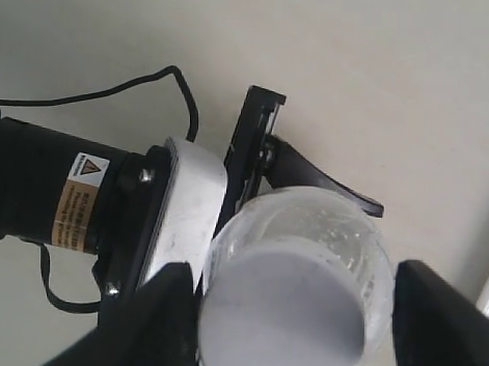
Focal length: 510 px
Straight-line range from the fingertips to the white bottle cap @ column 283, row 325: 1 cm.
